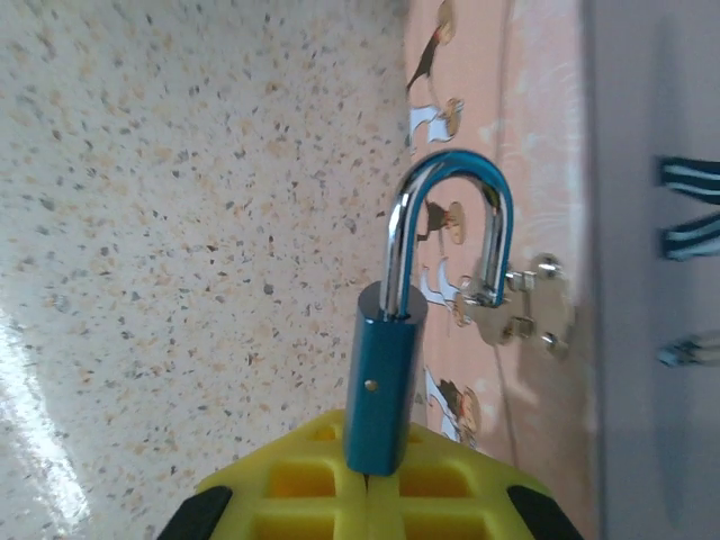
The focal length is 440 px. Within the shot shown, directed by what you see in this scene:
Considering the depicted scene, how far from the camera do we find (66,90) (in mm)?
131

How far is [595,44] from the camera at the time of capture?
0.08 meters

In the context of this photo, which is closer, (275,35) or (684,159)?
(684,159)

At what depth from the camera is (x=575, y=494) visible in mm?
90

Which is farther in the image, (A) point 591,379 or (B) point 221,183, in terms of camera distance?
(B) point 221,183

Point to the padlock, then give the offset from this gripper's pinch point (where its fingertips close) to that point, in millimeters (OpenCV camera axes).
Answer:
(385,383), offset (2, -19, -31)

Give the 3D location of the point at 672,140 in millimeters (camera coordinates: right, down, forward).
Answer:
(63, -27, 89)

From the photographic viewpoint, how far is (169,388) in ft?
0.47

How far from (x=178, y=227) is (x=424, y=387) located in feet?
0.34

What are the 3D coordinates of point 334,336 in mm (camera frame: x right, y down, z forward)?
(-10, 22, 158)

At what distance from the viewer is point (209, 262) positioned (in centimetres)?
14.5

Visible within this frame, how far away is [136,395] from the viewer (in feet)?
0.46

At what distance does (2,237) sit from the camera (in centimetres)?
12.7

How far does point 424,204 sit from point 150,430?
0.12 meters

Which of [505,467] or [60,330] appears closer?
[505,467]

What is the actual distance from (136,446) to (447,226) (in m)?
0.12

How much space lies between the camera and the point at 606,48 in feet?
0.27

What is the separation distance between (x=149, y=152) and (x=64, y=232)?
1.38 inches
